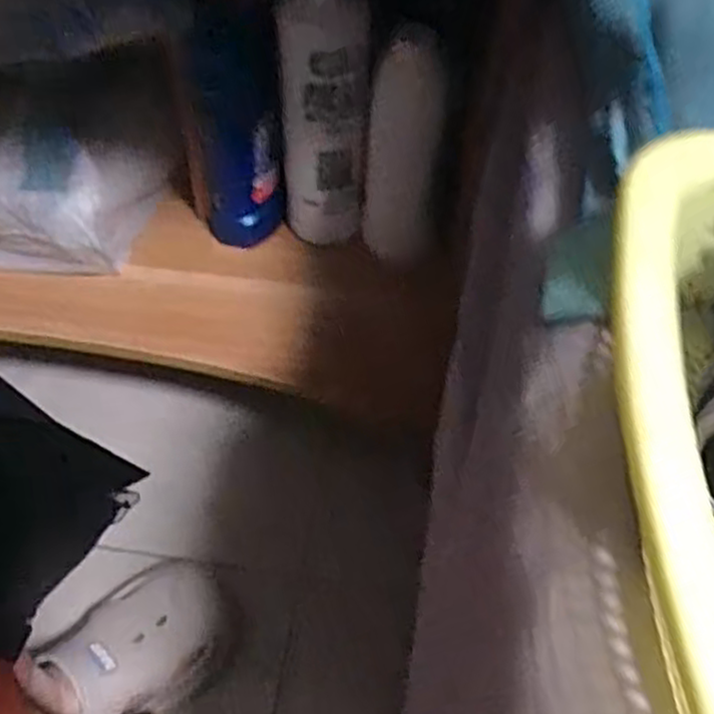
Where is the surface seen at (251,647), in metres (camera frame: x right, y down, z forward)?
(-0.095, 0.260, 0.676)

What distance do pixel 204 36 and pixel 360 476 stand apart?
1.313ft

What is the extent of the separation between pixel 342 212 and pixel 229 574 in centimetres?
35.6

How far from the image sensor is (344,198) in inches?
27.96

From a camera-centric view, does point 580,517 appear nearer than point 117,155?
Yes

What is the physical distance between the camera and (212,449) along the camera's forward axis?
29.69 inches

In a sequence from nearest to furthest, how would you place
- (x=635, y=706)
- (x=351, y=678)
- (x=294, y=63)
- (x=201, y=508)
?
(x=635, y=706), (x=294, y=63), (x=351, y=678), (x=201, y=508)

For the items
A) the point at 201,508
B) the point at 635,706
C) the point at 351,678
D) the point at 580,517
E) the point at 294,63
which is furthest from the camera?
the point at 201,508

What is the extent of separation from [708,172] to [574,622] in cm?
12.6

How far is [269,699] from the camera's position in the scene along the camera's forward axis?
0.656 metres

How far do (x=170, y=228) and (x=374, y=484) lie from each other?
326mm

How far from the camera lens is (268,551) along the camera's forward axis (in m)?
0.706

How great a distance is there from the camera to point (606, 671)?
0.190 metres

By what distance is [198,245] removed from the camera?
0.765 meters

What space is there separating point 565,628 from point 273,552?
1.752ft

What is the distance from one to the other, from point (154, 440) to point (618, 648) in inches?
24.86

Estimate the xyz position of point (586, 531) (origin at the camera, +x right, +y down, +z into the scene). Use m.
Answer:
(0.065, 0.049, 0.213)

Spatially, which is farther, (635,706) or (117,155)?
(117,155)

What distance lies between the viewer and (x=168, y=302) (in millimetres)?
718

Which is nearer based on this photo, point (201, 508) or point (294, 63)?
point (294, 63)

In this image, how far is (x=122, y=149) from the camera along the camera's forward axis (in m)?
0.705

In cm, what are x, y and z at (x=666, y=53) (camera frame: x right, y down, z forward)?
(10.6, -10.4, 25.9)

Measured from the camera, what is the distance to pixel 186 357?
0.675 meters
